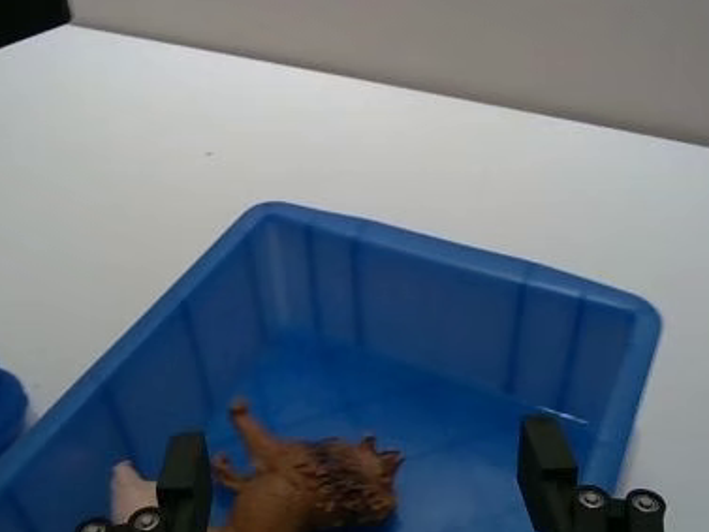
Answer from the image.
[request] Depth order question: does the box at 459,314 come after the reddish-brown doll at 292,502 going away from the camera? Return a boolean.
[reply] true
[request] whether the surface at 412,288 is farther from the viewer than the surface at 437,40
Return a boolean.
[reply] false
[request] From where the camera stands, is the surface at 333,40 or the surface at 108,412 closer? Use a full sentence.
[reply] The nearer to the camera, of the surface at 333,40 and the surface at 108,412, is the surface at 108,412.
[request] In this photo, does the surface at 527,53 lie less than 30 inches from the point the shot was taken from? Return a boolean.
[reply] true
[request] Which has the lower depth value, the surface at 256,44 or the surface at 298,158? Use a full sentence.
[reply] The surface at 256,44 and the surface at 298,158 differ in depth, and the closer of them is the surface at 298,158.
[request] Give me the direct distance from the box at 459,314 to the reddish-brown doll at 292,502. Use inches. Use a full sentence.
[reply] The Euclidean distance from the box at 459,314 to the reddish-brown doll at 292,502 measures 4.1 inches.
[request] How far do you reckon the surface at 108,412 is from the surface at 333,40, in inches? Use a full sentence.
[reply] The distance separating the surface at 108,412 and the surface at 333,40 is roughly 15.7 inches.
